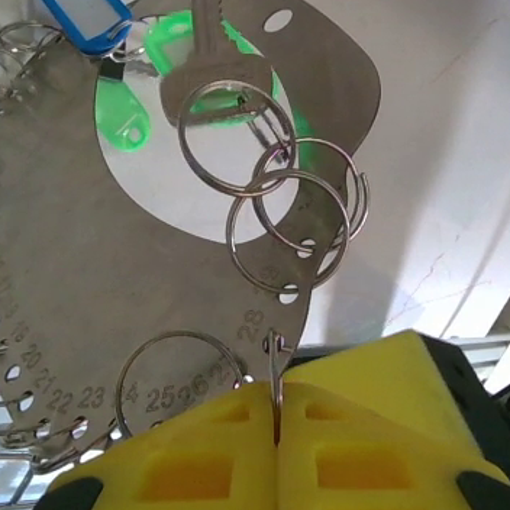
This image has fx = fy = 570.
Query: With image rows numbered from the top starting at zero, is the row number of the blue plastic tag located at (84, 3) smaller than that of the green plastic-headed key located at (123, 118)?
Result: yes
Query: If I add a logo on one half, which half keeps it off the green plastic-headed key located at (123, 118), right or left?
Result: right
